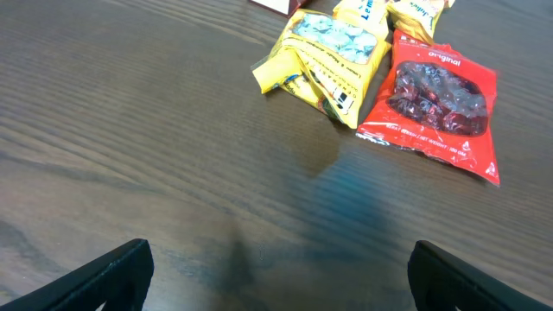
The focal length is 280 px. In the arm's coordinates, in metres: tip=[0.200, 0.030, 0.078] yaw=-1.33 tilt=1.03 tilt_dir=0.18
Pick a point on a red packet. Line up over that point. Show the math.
Red packet: pixel (429, 117)
Going straight down, the gripper lands at: (259, 289)
Gap right in the picture ≈ 0.130 m
Gap up in the picture ≈ 0.128 m
Picture right, in the arm's axes = (cos(yaw), sin(yaw)) = (cos(-1.33), sin(-1.33)) = (0.238, -0.971)
Picture up, in the arm's axes = (-sin(yaw), cos(yaw)) = (0.971, 0.238)
Move = gap right × picture right + gap up × picture up = 0.130 × (0.238, -0.971) + 0.128 × (0.971, 0.238) = (0.155, -0.096) m
Goal = tip + move = (0.200, 0.030) + (0.155, -0.096) = (0.355, -0.066) m
Length of the move = √(0.155² + (-0.096)²) = 0.182 m
Already lined up (within 0.02 m)? 0.182 ≥ 0.02, so no
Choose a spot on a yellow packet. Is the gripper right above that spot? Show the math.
Yellow packet: pixel (417, 22)
Going straight down, the gripper lands at: (259, 289)
Gap right in the picture ≈ 0.154 m
Gap up in the picture ≈ 0.258 m
Picture right, in the arm's axes = (cos(yaw), sin(yaw)) = (cos(-1.33), sin(-1.33)) = (0.238, -0.971)
Picture up, in the arm's axes = (-sin(yaw), cos(yaw)) = (0.971, 0.238)
Move = gap right × picture right + gap up × picture up = 0.154 × (0.238, -0.971) + 0.258 × (0.971, 0.238) = (0.287, -0.088) m
Goal = tip + move = (0.200, 0.030) + (0.287, -0.088) = (0.487, -0.058) m
Length of the move = √(0.287² + (-0.088)²) = 0.300 m
Lined up (within 0.02 m)? 0.300 ≥ 0.02, so no
